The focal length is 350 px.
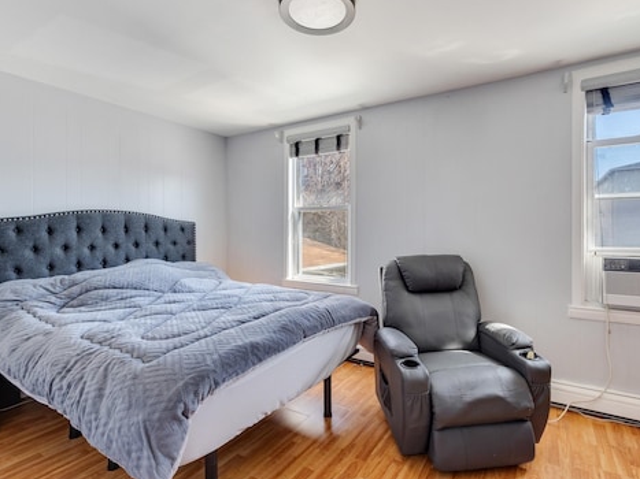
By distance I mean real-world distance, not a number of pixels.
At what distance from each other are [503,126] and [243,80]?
1942 millimetres

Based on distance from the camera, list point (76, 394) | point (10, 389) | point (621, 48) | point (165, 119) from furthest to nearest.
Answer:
point (165, 119) → point (10, 389) → point (621, 48) → point (76, 394)

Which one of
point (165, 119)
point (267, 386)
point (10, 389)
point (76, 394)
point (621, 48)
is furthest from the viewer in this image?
point (165, 119)

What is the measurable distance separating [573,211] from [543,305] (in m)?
0.68

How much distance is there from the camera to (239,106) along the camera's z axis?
3.17 meters

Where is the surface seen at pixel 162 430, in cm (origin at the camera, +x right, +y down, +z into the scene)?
(-50, 61, 116)

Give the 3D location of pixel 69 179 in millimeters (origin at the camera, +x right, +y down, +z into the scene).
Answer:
(-1961, -468, 2919)

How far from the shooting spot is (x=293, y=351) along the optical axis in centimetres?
179

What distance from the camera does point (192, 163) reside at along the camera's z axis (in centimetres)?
388

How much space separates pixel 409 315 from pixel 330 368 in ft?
2.04

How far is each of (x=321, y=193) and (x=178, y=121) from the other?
5.24ft

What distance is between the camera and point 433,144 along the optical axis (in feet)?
9.34

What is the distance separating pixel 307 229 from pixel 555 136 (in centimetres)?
230

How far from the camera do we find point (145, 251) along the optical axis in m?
3.33

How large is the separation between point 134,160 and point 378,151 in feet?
7.28

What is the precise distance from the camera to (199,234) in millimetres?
3954

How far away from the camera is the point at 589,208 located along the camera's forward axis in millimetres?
2294

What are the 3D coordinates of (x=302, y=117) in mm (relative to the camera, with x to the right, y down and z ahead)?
(-160, -1190, 3473)

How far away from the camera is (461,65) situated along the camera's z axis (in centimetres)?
233

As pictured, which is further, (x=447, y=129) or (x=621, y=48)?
(x=447, y=129)

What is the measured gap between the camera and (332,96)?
9.65 ft

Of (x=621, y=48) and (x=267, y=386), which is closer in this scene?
(x=267, y=386)

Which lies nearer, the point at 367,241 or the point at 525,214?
the point at 525,214
